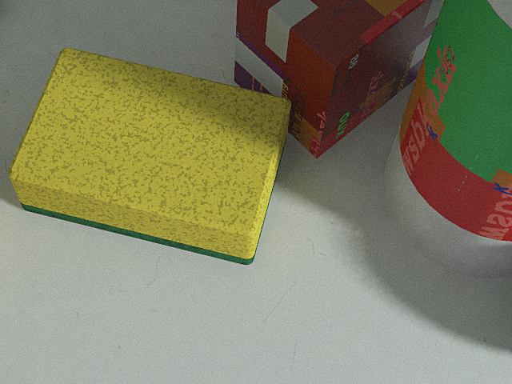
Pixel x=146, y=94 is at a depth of 389 millimeters.
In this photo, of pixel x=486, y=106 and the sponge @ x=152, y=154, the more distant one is the sponge @ x=152, y=154.
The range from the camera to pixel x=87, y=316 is 376 millimeters.
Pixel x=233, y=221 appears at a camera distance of 363 millimeters.
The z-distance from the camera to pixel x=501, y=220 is 342 millimeters.
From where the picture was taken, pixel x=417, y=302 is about 386 millimeters away.
